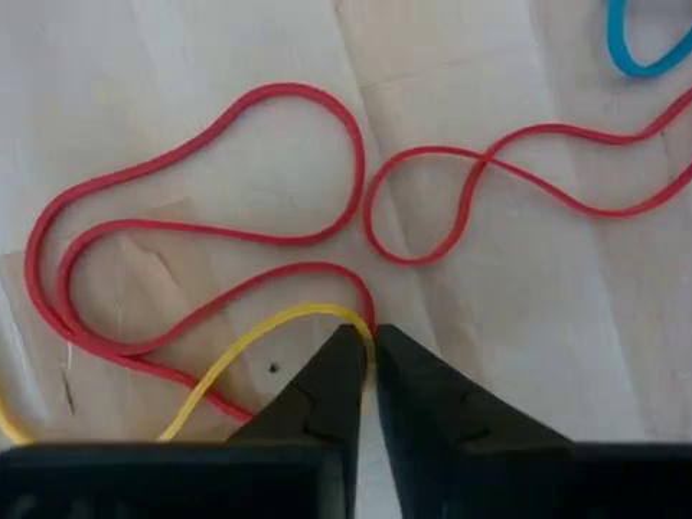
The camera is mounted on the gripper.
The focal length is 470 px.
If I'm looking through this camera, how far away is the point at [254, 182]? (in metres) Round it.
about 0.10 metres
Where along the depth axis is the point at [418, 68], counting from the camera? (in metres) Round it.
about 0.10 metres
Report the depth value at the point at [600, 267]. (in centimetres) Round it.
about 11 centimetres
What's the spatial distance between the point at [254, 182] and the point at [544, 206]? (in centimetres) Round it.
about 7 centimetres
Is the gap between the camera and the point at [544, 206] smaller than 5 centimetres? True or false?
false
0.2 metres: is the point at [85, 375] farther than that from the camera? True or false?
false
